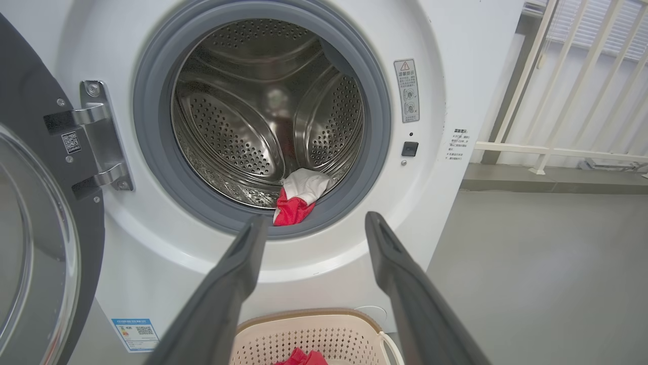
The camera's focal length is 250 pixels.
(1) Range to the spot at pixel (524, 247)?
1) 1742 mm 2) 889 mm 3) 454 mm
Solution: 2
(2) Range to the spot at pixel (86, 34)?
1) 83 mm 2) 49 mm 3) 140 mm 4) 235 mm
Solution: 4
(3) Range to the spot at pixel (396, 79)?
1) 311 mm 2) 178 mm
Solution: 1
(4) Range to the spot at pixel (251, 132)?
1) 1158 mm 2) 664 mm 3) 2019 mm
Solution: 2
(5) Range to the spot at pixel (312, 20)?
1) 124 mm 2) 263 mm
Solution: 2
(6) Range to the spot at pixel (366, 169)?
1) 72 mm 2) 124 mm 3) 212 mm 4) 363 mm
Solution: 4
(7) What distance separates the spot at pixel (134, 92) from the camera?
1) 269 mm 2) 410 mm 3) 177 mm 4) 623 mm
Solution: 1
(8) Any idea how far the spot at pixel (134, 92) is from the spot at pixel (524, 247)?
1) 258 mm 2) 1195 mm 3) 2571 mm 4) 555 mm
Solution: 2
